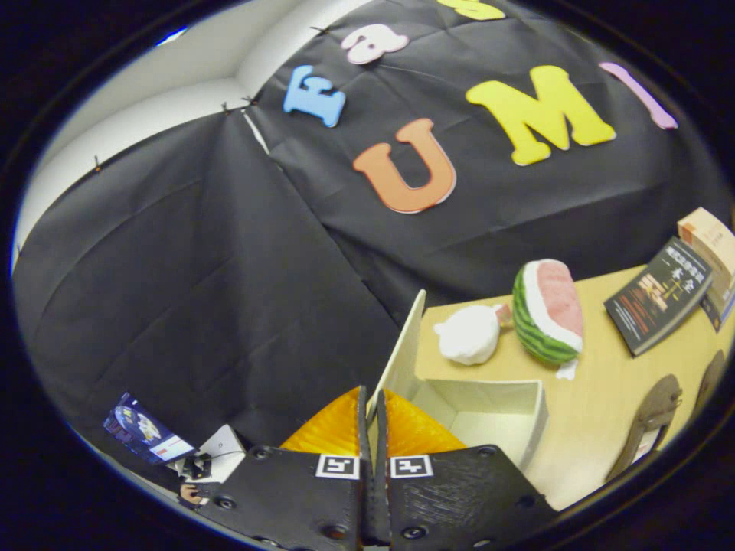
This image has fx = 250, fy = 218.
Please report the distance between the lens and the plush watermelon slice at 548,312. Answer in centimeters. Roughly is fine.
=> ~38 centimeters.
What distance separates the surface at 386,223 from the camera, in centimeters? Roughly is fine.
=> ~88 centimeters.
Going by depth from the camera, is the surface at 341,384 the nearer one relative to the surface at 531,308? (Y/N)
=> N.
Note to self: check how much farther the surface at 368,334 is from the camera than the surface at 451,104. Answer in centimeters. Roughly is fine.
=> ~53 centimeters.
distance camera the surface at 209,407
Answer in centimeters. Roughly is fine.
=> ~76 centimeters.
Could you work out the distance between the plush watermelon slice at 548,312 and the surface at 368,334, in centimeters? Roughly is fine.
=> ~78 centimeters.
Looking at this photo, what's the depth of the surface at 465,359, in centimeters? Roughly is fine.
=> ~50 centimeters.
